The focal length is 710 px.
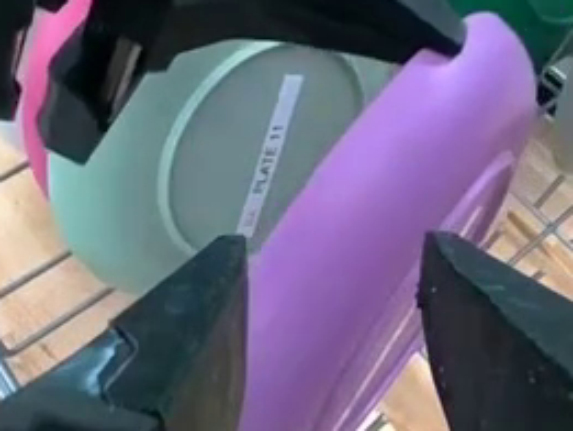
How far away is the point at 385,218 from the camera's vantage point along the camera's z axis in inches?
6.67

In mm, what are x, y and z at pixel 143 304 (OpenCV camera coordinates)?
(-15, 9, 78)

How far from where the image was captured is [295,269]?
0.547ft

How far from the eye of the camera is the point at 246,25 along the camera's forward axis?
18.7 centimetres

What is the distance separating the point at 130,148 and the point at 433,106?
15.9cm

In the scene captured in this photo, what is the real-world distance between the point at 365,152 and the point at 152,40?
0.065m

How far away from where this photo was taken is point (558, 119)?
38.1 centimetres

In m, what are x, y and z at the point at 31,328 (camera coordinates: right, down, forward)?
(-0.151, 0.066, 0.427)

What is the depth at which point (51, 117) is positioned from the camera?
21.1 cm

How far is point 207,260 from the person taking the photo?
9.2cm

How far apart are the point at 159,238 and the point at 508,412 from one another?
0.874ft

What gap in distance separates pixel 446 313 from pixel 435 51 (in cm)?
10.1

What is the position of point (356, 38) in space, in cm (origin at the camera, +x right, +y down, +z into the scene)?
(1.8, -4.7, 18.4)

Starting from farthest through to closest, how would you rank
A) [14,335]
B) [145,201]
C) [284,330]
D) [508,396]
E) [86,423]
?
[14,335] > [145,201] > [284,330] > [508,396] > [86,423]

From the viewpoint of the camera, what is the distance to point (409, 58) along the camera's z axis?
185 millimetres

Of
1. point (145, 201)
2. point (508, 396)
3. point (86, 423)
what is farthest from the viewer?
point (145, 201)

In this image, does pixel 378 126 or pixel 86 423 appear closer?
pixel 86 423

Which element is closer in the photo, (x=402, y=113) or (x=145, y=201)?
(x=402, y=113)

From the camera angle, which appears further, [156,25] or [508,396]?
[156,25]

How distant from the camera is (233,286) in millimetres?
85

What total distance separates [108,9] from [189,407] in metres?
0.142

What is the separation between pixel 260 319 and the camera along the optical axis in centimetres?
16.6
